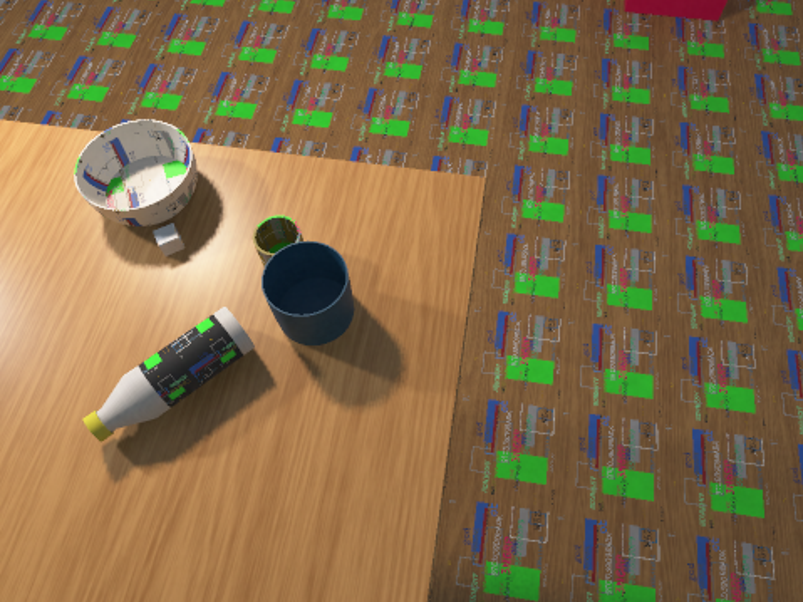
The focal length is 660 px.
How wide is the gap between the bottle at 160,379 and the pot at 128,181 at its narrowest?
15.5 cm.
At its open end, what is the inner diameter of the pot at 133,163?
13.5 cm.
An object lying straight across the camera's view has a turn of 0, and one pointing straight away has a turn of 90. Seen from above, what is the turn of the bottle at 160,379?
40°.
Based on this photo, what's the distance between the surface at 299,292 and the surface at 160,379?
18.2 cm.
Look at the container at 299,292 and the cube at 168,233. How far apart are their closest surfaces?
14.1 cm.
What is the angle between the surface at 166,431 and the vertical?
90°.
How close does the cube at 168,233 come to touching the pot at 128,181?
1.2 cm.
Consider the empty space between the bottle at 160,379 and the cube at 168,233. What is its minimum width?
12.0 cm.
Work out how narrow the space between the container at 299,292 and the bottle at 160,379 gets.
3.4 cm.
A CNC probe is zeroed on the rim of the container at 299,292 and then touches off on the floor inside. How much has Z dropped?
7.5 cm.
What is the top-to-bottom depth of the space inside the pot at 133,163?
5.2 cm.
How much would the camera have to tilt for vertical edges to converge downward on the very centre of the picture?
28°.
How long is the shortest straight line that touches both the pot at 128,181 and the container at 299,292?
16.6 cm.
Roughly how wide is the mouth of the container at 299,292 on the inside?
8.8 cm.
